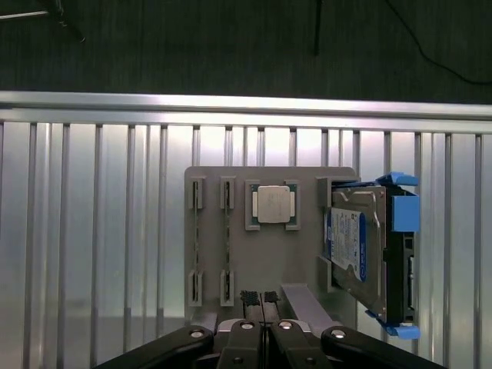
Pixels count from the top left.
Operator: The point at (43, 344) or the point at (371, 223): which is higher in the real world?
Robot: the point at (371, 223)
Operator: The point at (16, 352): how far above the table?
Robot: 0.0 cm
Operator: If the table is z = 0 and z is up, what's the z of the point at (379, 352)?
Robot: 28.3 cm
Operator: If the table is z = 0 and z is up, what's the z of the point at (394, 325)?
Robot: 15.8 cm
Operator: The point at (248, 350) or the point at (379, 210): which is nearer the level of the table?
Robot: the point at (379, 210)
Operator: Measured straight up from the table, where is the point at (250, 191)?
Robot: 1.9 cm
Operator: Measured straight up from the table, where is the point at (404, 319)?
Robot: 15.7 cm
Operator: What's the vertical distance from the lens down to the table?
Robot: 37.3 cm
